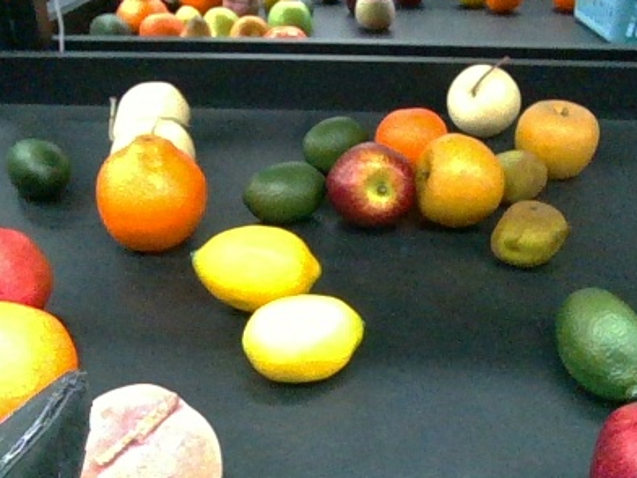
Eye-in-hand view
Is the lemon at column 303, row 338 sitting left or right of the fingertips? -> Left, no doubt.
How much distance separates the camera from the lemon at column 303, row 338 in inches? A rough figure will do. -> I'd estimate 17 inches.
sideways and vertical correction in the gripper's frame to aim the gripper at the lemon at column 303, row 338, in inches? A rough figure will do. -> Move 1 inch to the left and 8 inches down.
